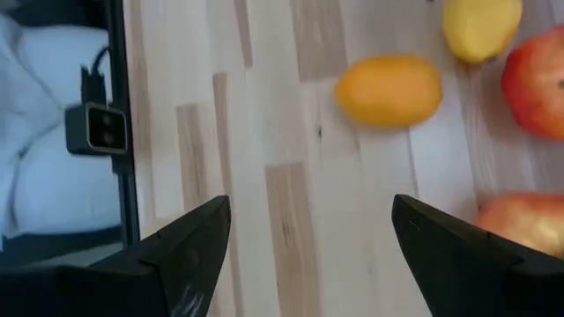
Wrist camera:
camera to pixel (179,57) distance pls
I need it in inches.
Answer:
11.8 inches, roughly.
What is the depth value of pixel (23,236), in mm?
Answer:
The camera is 468 millimetres from pixel (23,236).
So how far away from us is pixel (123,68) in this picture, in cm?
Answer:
Roughly 31.1 centimetres.
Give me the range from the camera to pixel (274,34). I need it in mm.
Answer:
280 millimetres, roughly.
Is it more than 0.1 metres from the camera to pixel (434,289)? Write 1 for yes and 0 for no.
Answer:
0
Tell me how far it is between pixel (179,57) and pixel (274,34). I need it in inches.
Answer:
Close to 4.1 inches.
